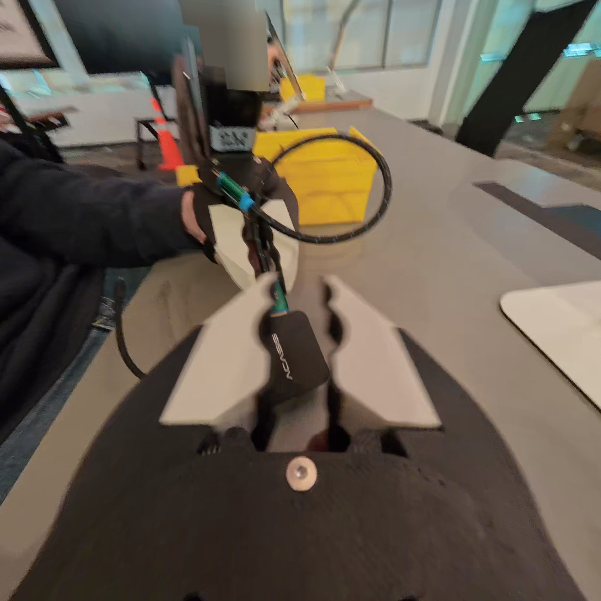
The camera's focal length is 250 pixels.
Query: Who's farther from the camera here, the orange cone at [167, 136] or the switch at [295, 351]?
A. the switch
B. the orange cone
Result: B
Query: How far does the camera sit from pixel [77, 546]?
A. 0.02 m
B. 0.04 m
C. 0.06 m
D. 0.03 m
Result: B
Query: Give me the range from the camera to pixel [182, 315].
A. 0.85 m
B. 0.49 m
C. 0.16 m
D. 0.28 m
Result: D
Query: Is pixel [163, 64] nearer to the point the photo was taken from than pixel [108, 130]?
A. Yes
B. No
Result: A
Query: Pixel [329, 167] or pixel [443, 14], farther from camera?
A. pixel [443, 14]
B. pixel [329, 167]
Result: A
